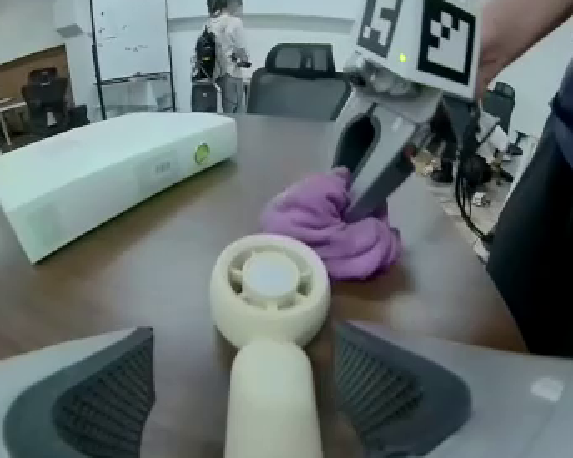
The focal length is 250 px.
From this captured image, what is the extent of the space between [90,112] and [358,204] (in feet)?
12.96

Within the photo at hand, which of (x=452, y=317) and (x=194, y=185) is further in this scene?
(x=194, y=185)

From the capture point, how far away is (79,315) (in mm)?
139

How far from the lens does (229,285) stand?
142 mm

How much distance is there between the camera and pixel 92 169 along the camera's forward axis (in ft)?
0.62

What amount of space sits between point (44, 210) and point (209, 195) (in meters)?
0.18

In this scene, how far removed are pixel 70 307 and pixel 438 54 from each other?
12.14 inches

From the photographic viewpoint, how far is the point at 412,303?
0.19 metres

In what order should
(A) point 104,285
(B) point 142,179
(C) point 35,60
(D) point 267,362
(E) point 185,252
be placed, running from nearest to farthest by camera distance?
1. (D) point 267,362
2. (A) point 104,285
3. (E) point 185,252
4. (B) point 142,179
5. (C) point 35,60

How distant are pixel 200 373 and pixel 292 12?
128.23 inches

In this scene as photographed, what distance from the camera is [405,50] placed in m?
0.13

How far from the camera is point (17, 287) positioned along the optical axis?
0.14m

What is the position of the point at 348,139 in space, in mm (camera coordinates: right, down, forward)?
(62, -85, 234)

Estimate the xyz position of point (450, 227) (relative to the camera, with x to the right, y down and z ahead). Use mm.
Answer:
(201, 1, 291)

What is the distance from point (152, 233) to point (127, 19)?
2.72 m

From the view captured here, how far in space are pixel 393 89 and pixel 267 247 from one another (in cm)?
15.0

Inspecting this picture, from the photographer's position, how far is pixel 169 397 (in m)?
0.12

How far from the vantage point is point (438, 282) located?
0.705 ft

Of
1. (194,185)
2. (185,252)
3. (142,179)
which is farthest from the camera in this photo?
(194,185)

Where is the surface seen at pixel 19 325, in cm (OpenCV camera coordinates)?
(-18.8, 7.8, 11.6)

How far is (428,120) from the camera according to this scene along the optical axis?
0.16 m

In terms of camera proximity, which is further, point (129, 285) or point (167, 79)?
point (167, 79)

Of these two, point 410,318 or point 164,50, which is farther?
point 164,50
